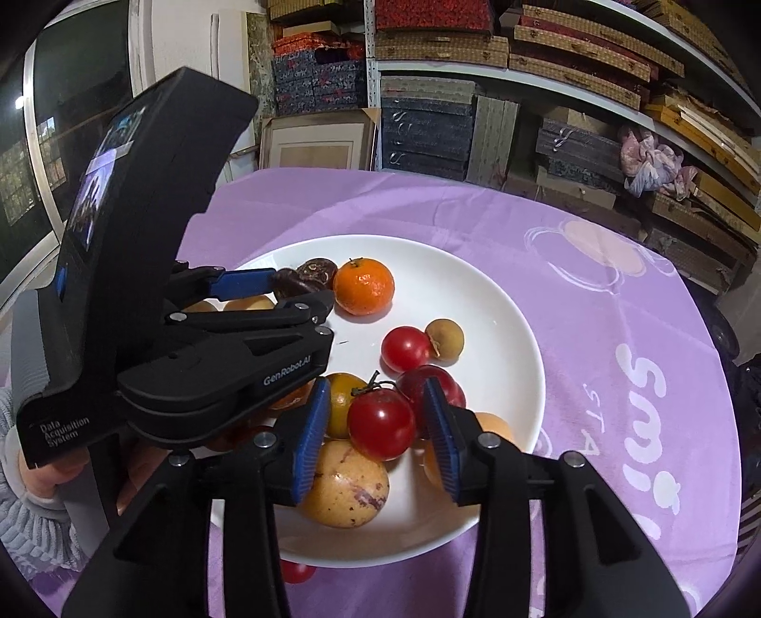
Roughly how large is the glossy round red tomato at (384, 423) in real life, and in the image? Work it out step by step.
True span ≈ 3.0 cm
Edges: (348, 430), (415, 419)
Span in pixels = √((415 - 348)² + (430 - 419)²) = 68 px
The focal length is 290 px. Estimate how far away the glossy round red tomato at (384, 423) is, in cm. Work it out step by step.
Depth = focal length × true span / span in pixels = 290 × 3.0 / 68 = 12.8 cm
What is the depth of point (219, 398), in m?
0.070
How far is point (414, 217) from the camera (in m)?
0.380
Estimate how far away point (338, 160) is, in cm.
116.1
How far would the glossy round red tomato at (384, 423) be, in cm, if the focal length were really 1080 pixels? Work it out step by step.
Depth = focal length × true span / span in pixels = 1080 × 3.0 / 68 = 47.6 cm
